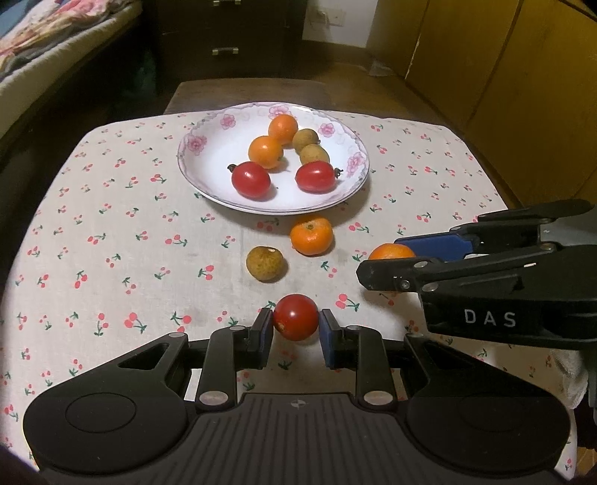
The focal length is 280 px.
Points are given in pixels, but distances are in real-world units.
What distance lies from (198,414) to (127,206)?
0.780 ft

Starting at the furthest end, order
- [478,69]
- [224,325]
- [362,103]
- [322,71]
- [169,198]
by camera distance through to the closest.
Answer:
[322,71] → [362,103] → [478,69] → [169,198] → [224,325]

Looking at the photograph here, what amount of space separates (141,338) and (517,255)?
22.4 centimetres

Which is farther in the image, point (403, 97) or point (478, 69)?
point (403, 97)

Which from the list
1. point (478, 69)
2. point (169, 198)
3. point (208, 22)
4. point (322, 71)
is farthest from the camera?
point (322, 71)

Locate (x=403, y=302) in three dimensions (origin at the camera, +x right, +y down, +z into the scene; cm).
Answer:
(8.5, 4.1, 21.4)

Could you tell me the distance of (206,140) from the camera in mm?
270

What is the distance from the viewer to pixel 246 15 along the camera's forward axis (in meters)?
0.68

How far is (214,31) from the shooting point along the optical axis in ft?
2.31

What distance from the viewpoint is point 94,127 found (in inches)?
16.43

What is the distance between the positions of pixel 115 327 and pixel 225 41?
3.257 ft

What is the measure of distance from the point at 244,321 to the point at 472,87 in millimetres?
927

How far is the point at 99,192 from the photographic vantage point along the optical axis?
234 millimetres

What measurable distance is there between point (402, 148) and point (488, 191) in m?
0.14

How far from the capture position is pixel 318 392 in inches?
6.64

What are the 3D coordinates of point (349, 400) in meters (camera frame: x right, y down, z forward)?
(0.012, 0.036, 0.060)

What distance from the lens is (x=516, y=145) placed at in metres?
0.55

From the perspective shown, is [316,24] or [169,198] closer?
[169,198]

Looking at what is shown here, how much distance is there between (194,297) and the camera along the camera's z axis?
19.3 centimetres

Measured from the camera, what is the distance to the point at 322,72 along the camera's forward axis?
1111 millimetres

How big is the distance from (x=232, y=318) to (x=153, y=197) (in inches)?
5.69

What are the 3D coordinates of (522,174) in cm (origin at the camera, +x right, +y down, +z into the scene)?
(60.5, -20.8, 55.2)

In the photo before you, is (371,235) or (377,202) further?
(377,202)
